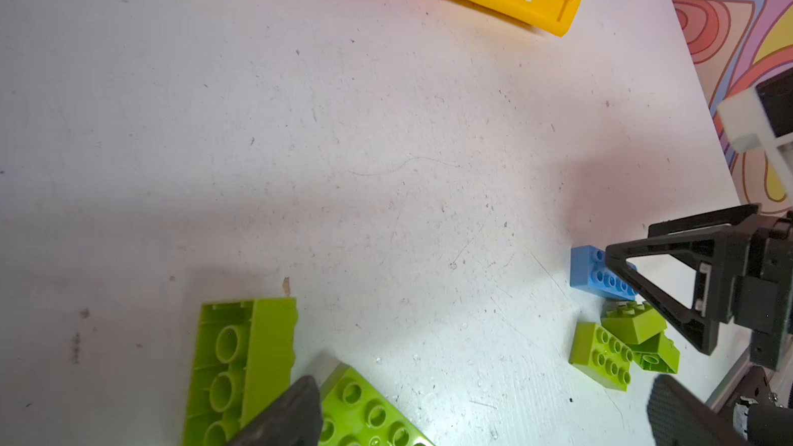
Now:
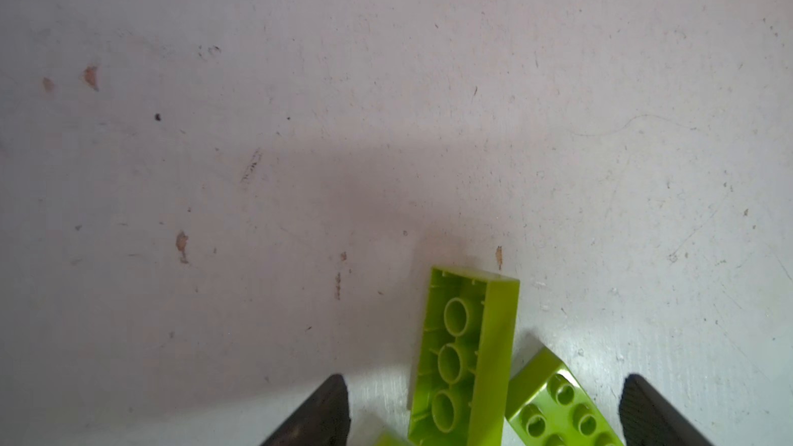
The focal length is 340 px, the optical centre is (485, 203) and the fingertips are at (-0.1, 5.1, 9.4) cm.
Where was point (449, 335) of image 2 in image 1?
[222, 365]
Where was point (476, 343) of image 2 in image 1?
[245, 360]
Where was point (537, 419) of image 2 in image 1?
[327, 424]
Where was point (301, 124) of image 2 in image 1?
[22, 179]
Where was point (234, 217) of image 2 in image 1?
out of view
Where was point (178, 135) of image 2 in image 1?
out of view
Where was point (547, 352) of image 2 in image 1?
[344, 367]
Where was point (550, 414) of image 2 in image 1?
[340, 416]
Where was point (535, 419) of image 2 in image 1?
[326, 426]
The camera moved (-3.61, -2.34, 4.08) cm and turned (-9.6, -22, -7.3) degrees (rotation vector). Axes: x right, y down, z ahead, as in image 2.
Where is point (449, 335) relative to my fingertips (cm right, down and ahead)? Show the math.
Match in image 1: (222, 365)
Lens distortion: small
With the camera's turn undone = (222, 365) rotated by (9.6, 22, 7.3) degrees = (386, 258)
Disparity in y = 258 - 335 = -77 px
Pixels from centre = 258 - 203 = 55 px
Depth = (focal length * move down - pixels from centre * move ahead) / disparity = (340 * (-2.34) - 55 * 4.08) / (-77) = (-795.6 - 224.4) / (-77) = -1020 / (-77) = 13.2 cm
Right of the camera: about -1.4 cm
Down from the camera: about 4.8 cm
From the fingertips = (right, down, depth) - fingertips = (-1.4, 4.8, 13.2) - (-0.1, 5.1, 9.4) = (-1.3, -0.3, 3.8) cm
Between the fingers? no
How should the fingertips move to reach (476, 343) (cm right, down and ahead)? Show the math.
Match in image 1: (245, 360)
Lens distortion: small
With the camera's turn undone = (245, 360) rotated by (9.6, 22, 7.3) degrees = (401, 258)
Disparity in y = 258 - 343 = -85 px
Pixels from centre = 258 - 203 = 55 px
Depth = (focal length * move down - pixels from centre * move ahead) / disparity = (340 * (-2.34) - 55 * 4.08) / (-85) = (-795.6 - 224.4) / (-85) = -1020 / (-85) = 12.0 cm
Right of the camera: about -0.3 cm
Down from the camera: about 4.6 cm
From the fingertips = (right, down, depth) - fingertips = (-0.3, 4.6, 12.0) - (-0.1, 5.1, 9.4) = (-0.2, -0.5, 2.6) cm
Between the fingers? no
